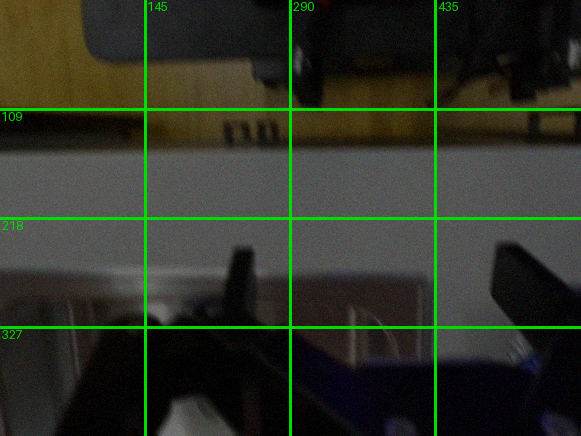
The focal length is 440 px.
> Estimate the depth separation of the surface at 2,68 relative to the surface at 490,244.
3.2ft
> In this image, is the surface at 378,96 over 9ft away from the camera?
No
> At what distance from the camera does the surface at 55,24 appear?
4.3ft
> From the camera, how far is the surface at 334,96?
4.1ft
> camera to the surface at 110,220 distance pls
1.4ft
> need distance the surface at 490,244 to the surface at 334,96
3.1ft
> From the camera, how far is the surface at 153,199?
1.4ft
